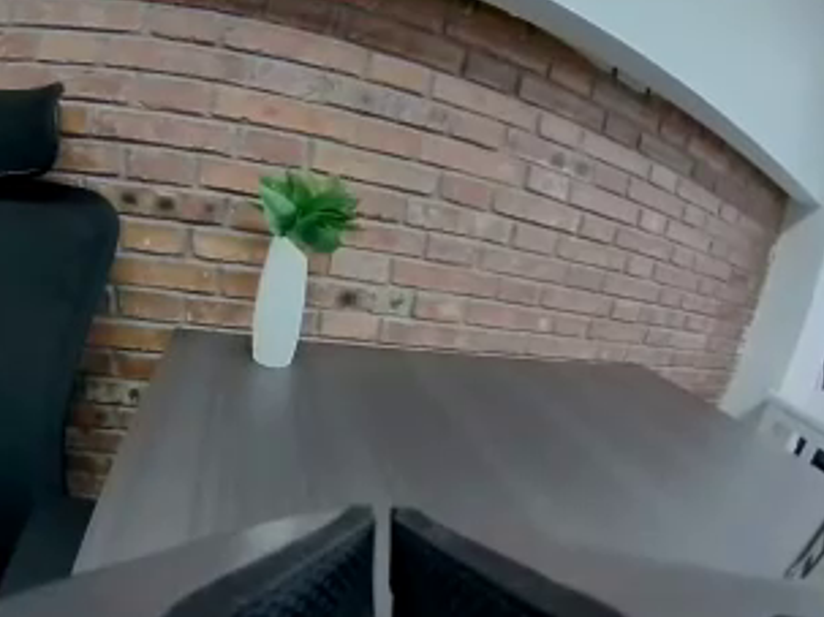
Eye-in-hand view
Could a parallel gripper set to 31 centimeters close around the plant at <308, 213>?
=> Yes.
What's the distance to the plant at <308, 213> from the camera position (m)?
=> 0.561 meters.
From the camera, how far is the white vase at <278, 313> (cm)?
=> 60.4 centimeters.
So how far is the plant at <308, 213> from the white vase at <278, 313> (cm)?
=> 15.7 centimeters.
